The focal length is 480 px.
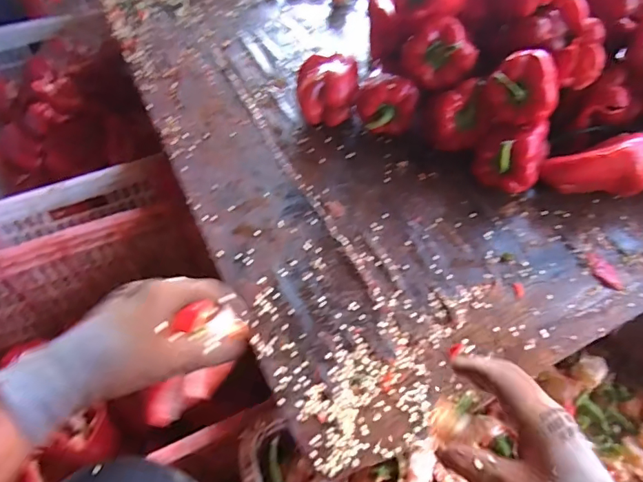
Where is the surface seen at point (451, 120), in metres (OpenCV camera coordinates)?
(0.169, -0.156, 0.607)

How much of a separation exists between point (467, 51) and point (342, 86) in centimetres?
16.8

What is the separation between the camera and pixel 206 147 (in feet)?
2.228

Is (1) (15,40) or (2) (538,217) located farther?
(1) (15,40)

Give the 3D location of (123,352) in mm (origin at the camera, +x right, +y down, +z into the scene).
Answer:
(-130, 74, 322)

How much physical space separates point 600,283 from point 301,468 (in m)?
0.395

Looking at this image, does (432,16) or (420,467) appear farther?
(432,16)

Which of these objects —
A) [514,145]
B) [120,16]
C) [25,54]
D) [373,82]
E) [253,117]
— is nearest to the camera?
[514,145]

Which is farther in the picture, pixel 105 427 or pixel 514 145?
pixel 105 427

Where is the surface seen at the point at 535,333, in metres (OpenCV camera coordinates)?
(0.230, 0.100, 0.500)

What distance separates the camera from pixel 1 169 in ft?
3.146

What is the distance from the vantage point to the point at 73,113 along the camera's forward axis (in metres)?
0.923

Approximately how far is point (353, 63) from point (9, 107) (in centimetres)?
80.1

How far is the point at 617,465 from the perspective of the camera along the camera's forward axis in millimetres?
510

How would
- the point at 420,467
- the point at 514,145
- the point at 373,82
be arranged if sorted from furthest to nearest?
the point at 373,82 → the point at 514,145 → the point at 420,467

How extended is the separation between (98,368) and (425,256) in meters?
0.367

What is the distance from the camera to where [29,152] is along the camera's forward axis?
0.947 meters

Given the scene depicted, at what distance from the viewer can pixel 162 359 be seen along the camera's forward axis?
1.106 feet

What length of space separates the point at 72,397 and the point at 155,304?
0.074 m

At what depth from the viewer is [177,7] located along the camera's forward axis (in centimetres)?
89.9

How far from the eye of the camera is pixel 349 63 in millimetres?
658

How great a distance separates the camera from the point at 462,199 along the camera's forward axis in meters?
0.609

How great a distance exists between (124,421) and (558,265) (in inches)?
23.56
